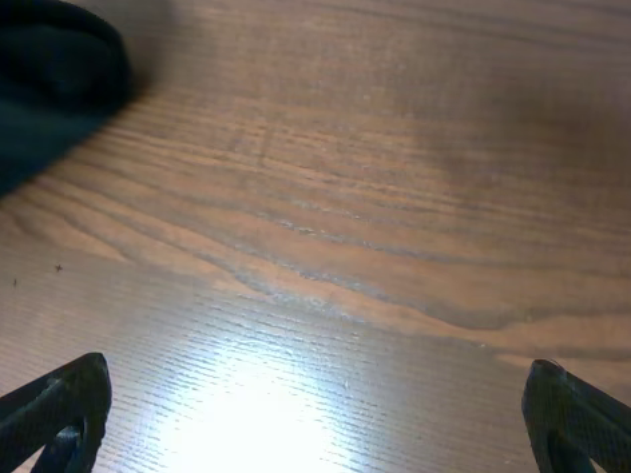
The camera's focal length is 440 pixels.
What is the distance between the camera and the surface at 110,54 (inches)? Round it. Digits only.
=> 12
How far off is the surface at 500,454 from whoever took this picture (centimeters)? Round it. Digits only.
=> 25
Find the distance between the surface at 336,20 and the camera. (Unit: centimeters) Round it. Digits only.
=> 29
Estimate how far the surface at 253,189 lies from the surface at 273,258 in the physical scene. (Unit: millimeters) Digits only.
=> 49
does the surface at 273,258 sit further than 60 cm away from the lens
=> no
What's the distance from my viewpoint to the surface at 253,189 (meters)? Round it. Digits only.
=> 0.29
